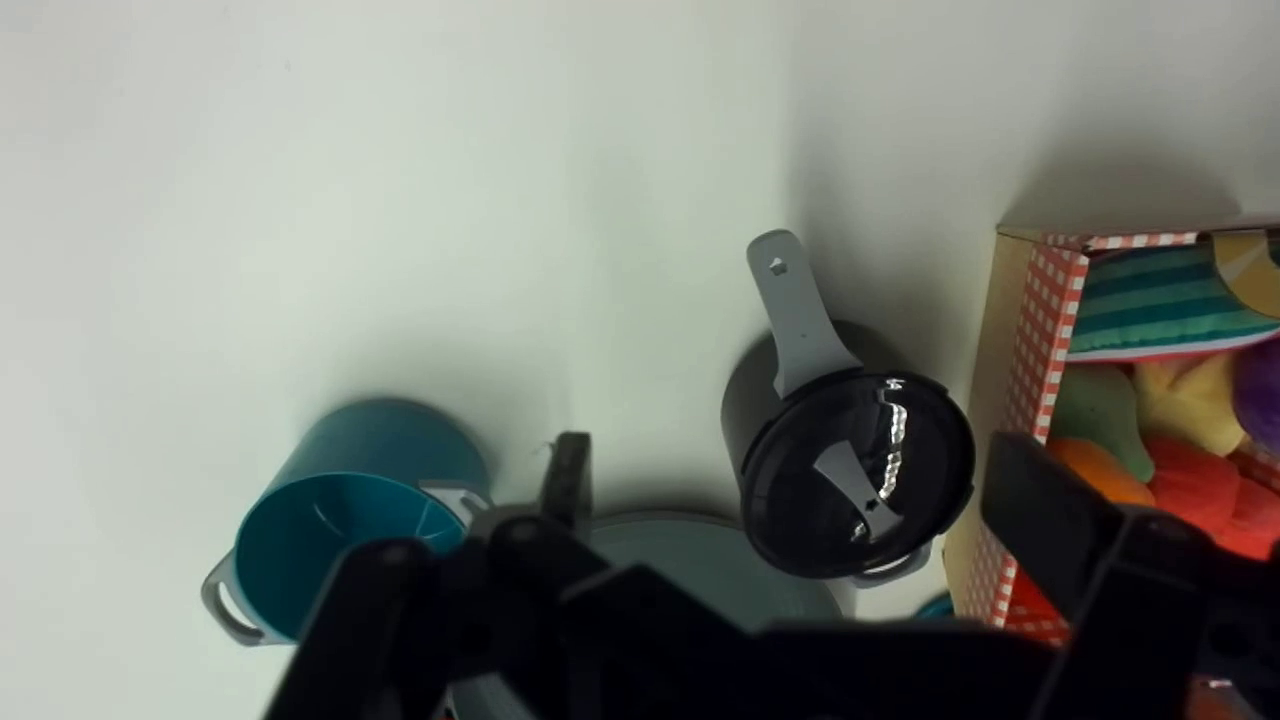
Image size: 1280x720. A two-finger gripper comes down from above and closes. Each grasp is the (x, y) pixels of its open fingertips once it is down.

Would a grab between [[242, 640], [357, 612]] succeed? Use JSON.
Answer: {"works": false, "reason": "slips"}

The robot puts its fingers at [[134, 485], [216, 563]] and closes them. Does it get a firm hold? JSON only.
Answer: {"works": false, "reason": "finger_hits_object"}

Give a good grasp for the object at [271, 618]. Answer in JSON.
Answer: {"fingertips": [[244, 468], [329, 599]]}

